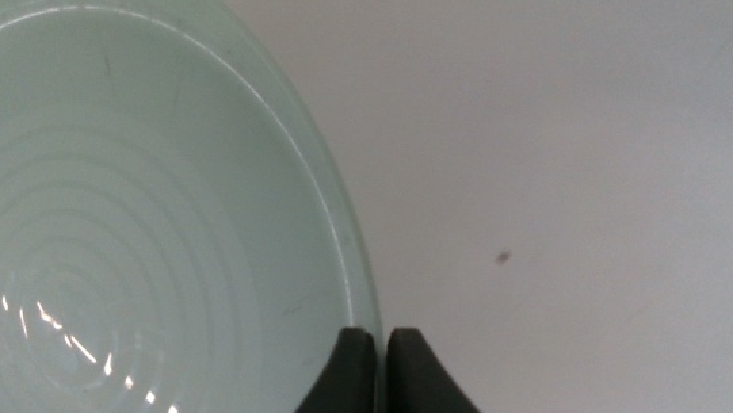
From the camera's point of view, is pixel (x=508, y=7) or the mint bowl at (x=88, y=224) farther away?
a. the mint bowl at (x=88, y=224)
b. pixel (x=508, y=7)
b

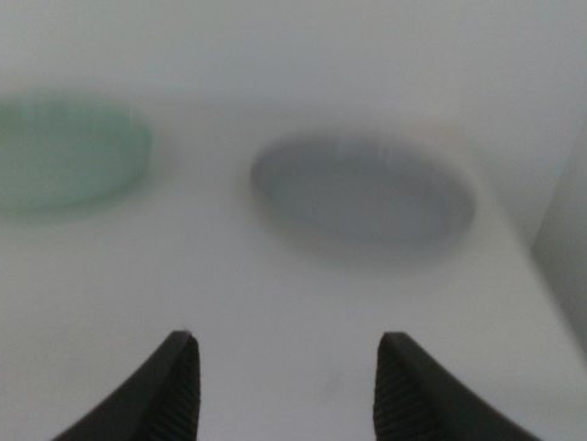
From the camera's point of view, is pixel (x=136, y=407) or pixel (x=165, y=60) farther away?
a. pixel (x=165, y=60)
b. pixel (x=136, y=407)
a

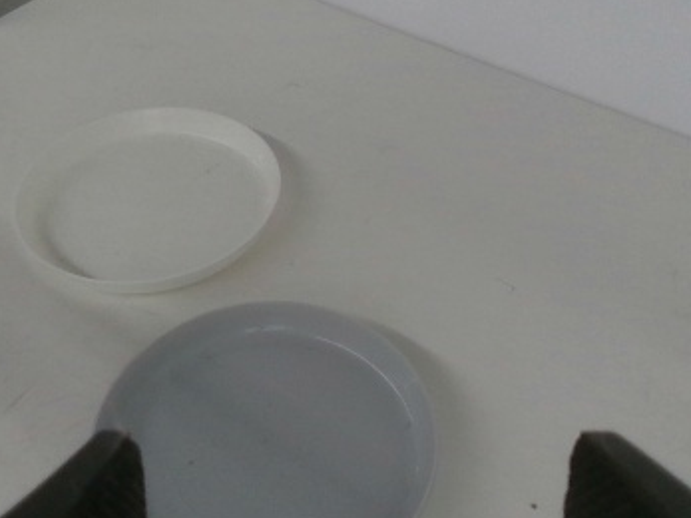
From the camera's point of view, is the white dish at (x=150, y=200) or the grey dish at (x=269, y=447) farther away?
a. the white dish
b. the grey dish
a

